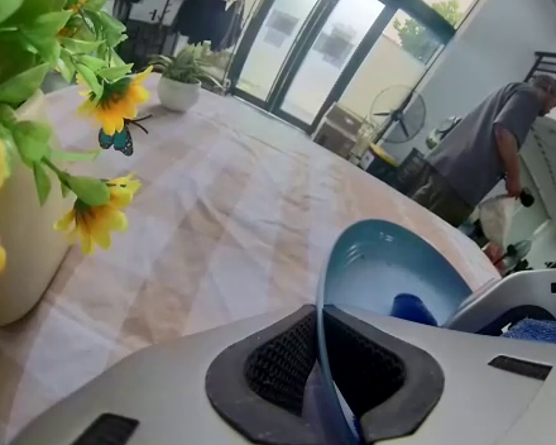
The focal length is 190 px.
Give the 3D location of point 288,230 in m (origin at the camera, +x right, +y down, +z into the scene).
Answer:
(0.010, 0.008, 0.177)

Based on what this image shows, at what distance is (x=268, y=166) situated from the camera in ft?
0.786

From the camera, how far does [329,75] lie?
2298 mm

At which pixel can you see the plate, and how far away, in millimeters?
(391,271), 155 millimeters

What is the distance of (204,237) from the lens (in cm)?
13.8

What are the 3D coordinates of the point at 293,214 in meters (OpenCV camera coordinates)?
(0.016, -0.008, 0.196)

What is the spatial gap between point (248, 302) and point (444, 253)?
15.40 inches

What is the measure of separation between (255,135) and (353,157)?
2.425 m

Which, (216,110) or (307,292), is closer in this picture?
(307,292)

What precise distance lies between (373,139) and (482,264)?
2.663 meters

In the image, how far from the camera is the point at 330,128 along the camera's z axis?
2.102 m

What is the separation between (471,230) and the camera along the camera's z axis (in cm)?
251.7

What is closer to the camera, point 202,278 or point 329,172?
point 202,278

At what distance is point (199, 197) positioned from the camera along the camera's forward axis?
159mm

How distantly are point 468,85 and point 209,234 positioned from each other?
144.91 inches

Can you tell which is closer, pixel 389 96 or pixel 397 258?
pixel 397 258

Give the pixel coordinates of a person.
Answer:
(498, 149)

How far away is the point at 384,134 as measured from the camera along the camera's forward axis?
7.839ft

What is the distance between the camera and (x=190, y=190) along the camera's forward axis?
160 millimetres
